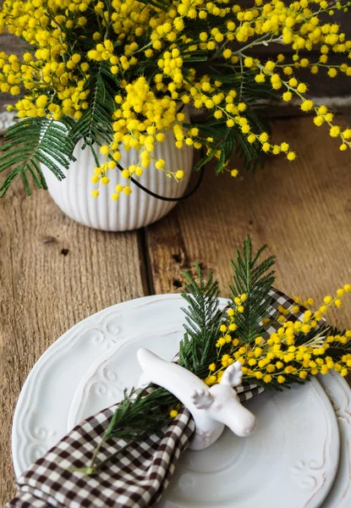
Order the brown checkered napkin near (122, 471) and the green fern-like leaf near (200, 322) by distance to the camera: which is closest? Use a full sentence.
Between the brown checkered napkin near (122, 471) and the green fern-like leaf near (200, 322), the one closer to the camera is the brown checkered napkin.
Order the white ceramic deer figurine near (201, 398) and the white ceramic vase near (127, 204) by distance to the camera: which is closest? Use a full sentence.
Between the white ceramic deer figurine near (201, 398) and the white ceramic vase near (127, 204), the one closer to the camera is the white ceramic deer figurine.
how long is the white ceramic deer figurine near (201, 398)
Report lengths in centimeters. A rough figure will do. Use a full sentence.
The maximum extent of the white ceramic deer figurine near (201, 398) is roughly 10 cm.
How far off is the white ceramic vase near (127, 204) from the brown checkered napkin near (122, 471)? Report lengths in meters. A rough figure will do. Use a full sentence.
The distance of the brown checkered napkin near (122, 471) from the white ceramic vase near (127, 204) is about 0.31 m.
